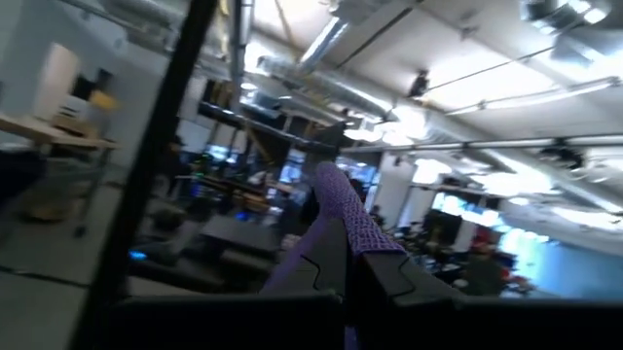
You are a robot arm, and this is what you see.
checking depth order, point [494, 42] or the strip at [347, 214] nearer the camera?
strip at [347, 214]
Of the two, point [97, 94] and point [135, 277], which is closest to the camera?
point [135, 277]
Estimate how far from the lens point [379, 131] is. I need it in m. Number only.
5.35
between point [433, 78] and point [50, 107] which is further from camera
point [433, 78]
Estimate the distance from the camera to point [32, 262]. I need it in m. Number only.
2.31
Between the strip at [347, 214] and point [379, 131], how far is it? I need it in m. Number only.
5.41
Distance of point [32, 262] relative to point [97, 94]? I need it in m. Number only.
1.42
